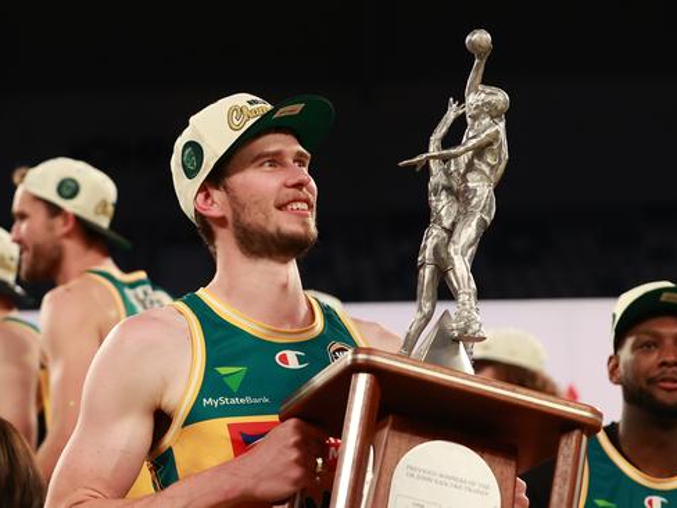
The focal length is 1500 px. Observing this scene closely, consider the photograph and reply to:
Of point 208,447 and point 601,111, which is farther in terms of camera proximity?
point 601,111

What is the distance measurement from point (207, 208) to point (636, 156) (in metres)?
5.32

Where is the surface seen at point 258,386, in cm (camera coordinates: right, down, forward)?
(-13, 22, 254)

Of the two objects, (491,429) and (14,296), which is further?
(14,296)

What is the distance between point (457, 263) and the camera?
2394 mm

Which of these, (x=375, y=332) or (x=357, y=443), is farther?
(x=375, y=332)

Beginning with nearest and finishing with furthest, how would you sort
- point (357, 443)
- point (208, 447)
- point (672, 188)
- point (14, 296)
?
1. point (357, 443)
2. point (208, 447)
3. point (14, 296)
4. point (672, 188)

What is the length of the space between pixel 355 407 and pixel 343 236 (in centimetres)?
570

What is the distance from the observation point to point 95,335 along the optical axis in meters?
4.71

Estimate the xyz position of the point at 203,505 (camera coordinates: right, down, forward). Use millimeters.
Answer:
(-208, 388, 2311)

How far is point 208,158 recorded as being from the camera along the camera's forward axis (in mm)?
2700

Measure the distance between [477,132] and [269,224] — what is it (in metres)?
0.43

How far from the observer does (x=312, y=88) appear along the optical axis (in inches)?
312

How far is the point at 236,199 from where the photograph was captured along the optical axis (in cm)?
268

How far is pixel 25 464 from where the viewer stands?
3.49 meters

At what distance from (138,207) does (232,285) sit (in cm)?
525

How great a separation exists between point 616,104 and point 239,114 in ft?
17.7

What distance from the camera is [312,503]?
2392 millimetres

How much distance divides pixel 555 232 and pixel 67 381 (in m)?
3.62

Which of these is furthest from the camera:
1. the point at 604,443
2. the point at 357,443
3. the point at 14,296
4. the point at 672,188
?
the point at 672,188

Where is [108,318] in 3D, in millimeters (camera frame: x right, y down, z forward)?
(-735, 207, 4798)

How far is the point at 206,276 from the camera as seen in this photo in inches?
299

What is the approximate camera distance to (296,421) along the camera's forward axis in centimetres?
224
